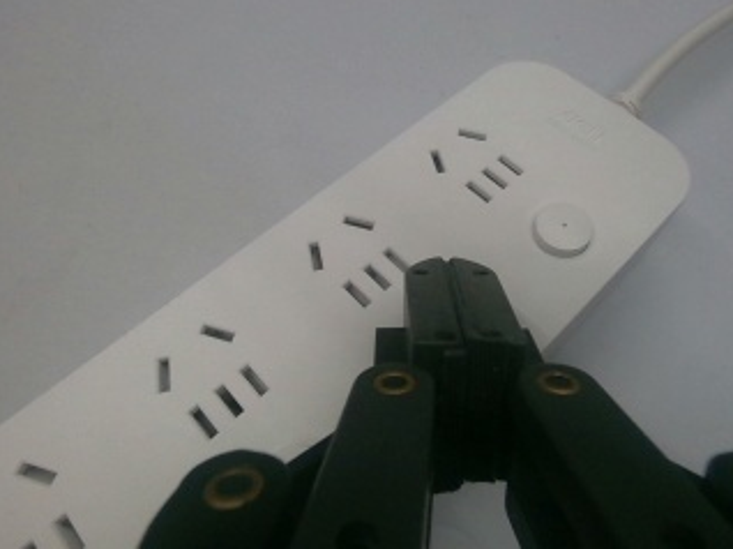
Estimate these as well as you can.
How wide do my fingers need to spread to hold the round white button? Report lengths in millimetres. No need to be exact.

Just about 15 millimetres.

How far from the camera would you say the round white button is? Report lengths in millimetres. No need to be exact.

Looks like 123 millimetres.

